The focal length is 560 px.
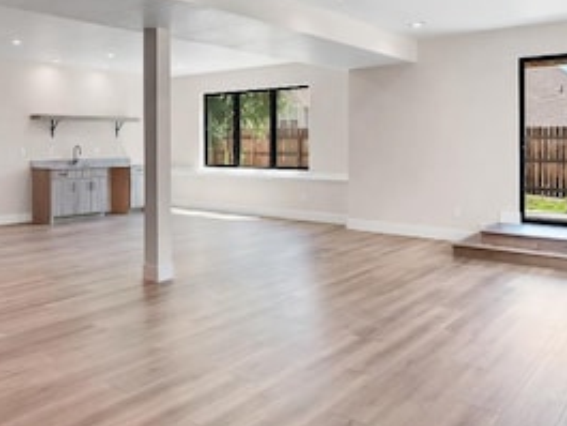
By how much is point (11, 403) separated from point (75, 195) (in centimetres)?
701

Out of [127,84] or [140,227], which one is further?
[127,84]

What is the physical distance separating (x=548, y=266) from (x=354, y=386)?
166 inches

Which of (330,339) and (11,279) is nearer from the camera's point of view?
(330,339)

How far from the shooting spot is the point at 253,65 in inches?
399

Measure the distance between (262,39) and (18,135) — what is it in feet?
16.6

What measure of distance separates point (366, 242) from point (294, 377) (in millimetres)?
4824

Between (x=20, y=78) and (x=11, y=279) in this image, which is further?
(x=20, y=78)

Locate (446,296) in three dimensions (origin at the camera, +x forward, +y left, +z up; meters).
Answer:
(5.48, -1.33, -0.69)

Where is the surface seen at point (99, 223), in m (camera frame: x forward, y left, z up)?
(9.16, 3.15, -0.18)

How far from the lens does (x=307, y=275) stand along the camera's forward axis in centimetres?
603

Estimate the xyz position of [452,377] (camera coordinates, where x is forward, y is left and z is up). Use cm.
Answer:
(362, -89, -91)

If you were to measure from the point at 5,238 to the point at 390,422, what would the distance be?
6.33 meters

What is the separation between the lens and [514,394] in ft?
11.3

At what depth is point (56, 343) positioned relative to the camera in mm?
3656

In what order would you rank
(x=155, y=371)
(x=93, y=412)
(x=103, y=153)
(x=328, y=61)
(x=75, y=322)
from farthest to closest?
1. (x=103, y=153)
2. (x=328, y=61)
3. (x=75, y=322)
4. (x=155, y=371)
5. (x=93, y=412)

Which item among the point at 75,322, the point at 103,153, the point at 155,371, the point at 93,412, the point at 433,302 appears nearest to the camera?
the point at 93,412

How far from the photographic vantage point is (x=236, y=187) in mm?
10935

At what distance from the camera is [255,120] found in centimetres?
1093

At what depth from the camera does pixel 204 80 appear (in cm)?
1115

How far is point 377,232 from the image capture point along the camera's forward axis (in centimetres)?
900

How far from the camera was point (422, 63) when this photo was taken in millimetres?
8467

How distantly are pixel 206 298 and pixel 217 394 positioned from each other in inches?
74.2
